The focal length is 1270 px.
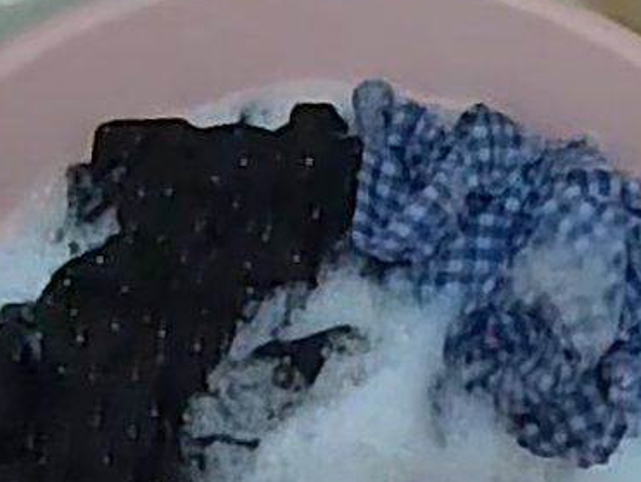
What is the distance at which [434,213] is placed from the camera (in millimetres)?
569

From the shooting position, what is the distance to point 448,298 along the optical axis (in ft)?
1.98

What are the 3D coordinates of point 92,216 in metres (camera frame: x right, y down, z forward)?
(-0.111, -0.012, 0.636)

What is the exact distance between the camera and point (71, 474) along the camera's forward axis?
551mm

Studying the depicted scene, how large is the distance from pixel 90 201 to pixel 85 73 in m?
0.06

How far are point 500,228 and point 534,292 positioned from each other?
0.230 feet

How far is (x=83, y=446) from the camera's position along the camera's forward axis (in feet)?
1.80

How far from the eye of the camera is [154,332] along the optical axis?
554mm

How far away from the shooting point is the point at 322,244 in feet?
1.94

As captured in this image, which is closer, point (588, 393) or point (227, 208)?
point (588, 393)

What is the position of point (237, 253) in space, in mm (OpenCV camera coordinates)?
(-37, 6, 581)

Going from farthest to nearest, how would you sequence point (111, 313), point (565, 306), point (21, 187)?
point (21, 187) > point (111, 313) > point (565, 306)

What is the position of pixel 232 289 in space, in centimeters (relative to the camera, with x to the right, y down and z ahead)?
(-3.9, 2.2, 57.3)

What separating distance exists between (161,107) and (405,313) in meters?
0.17

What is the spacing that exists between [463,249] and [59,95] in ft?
0.69

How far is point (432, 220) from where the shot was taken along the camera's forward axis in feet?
1.87

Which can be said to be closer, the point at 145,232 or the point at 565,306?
the point at 565,306

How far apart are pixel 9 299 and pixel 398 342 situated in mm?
189

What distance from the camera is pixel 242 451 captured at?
0.57 metres

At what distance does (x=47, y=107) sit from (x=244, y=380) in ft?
0.55

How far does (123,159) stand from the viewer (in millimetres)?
634

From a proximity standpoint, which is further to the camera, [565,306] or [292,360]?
[292,360]

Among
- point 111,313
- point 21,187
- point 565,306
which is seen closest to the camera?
point 565,306
